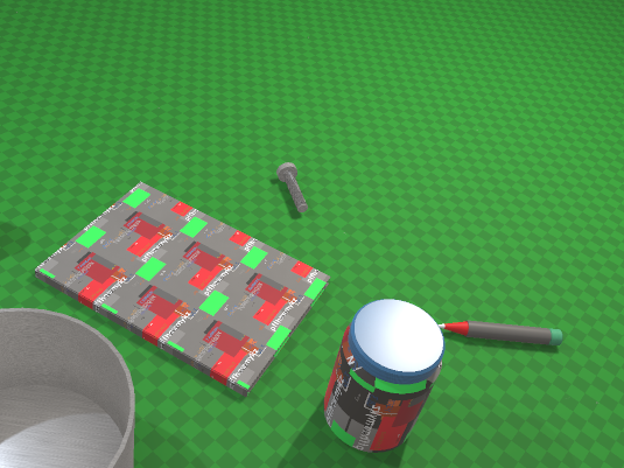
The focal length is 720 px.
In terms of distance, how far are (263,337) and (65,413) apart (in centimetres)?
17.7

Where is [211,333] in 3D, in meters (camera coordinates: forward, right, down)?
(0.631, -0.089, 0.088)

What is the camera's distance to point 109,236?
69.4 cm

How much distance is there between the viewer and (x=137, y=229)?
707 mm

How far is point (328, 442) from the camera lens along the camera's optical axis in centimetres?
58.5

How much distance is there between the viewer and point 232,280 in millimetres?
679

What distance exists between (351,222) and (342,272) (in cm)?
7.8

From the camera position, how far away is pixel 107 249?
26.85 inches

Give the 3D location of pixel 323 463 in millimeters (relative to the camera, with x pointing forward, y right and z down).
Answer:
(571, 9, 183)

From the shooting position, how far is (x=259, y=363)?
24.25 inches

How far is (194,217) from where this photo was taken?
732mm

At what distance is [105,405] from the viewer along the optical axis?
0.561 meters

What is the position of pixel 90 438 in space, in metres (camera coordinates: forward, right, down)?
(0.548, -0.172, 0.158)

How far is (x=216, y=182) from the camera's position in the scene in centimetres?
79.4
